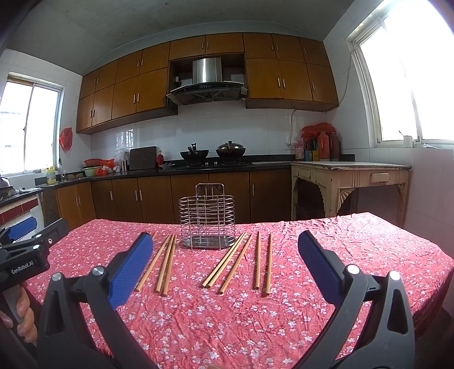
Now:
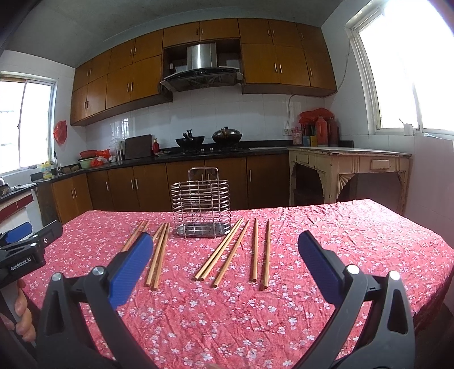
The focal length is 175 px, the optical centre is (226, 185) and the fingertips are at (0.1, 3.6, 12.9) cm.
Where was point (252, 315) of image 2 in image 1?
[254, 319]
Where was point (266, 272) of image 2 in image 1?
[268, 281]
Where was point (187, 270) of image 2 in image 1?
[194, 279]
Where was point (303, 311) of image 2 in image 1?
[301, 315]
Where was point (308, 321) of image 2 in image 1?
[306, 324]
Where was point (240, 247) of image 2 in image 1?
[243, 259]
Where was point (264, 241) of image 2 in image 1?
[266, 253]
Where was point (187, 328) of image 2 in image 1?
[195, 330]
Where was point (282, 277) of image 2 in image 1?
[283, 285]
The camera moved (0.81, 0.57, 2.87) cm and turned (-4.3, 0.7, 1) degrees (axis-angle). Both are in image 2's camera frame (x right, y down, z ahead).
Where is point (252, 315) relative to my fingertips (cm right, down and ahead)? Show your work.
Same point in image 1: (254, 319)
Lens distortion: too large to triangulate
Depth: about 18.3 cm
Right of the camera: about 3.4 cm
Down from the camera: about 17.4 cm
From the fingertips = (right, down, depth) - fingertips = (3.4, 17.4, 18.3) - (0.1, 3.6, 12.9) = (3.3, 13.8, 5.4) cm
Would the fingertips close on that exact spot? no
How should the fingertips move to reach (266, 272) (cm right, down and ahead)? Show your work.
Same point in image 1: (268, 281)
Lens distortion: too large to triangulate
Depth: about 26.4 cm
Right of the camera: about 6.7 cm
Down from the camera: about 14.7 cm
From the fingertips = (right, down, depth) - fingertips = (6.7, 14.7, 26.4) - (0.1, 3.6, 12.9) = (6.6, 11.1, 13.5) cm
Would the fingertips close on that exact spot? no
